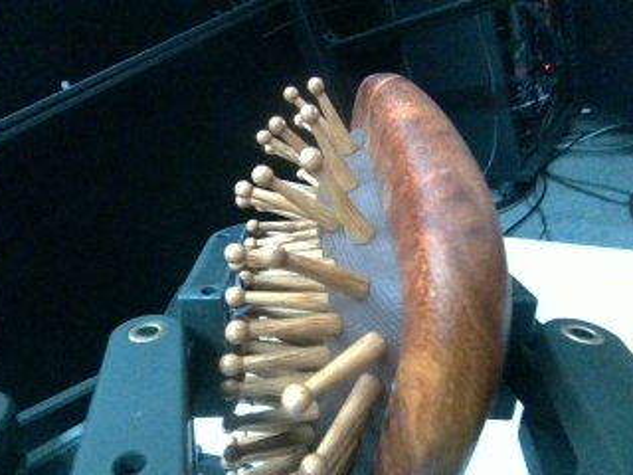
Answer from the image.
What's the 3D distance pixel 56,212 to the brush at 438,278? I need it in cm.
Best guess: 113.2 cm.
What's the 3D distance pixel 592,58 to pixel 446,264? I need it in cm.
Best guess: 201.8 cm.
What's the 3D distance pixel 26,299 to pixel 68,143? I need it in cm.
Best guess: 38.3 cm.
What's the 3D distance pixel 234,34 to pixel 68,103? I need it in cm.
Best guess: 53.0 cm.
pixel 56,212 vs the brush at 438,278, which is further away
Pixel 56,212 is the more distant one.
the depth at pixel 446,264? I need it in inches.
I'd say 2.5 in.
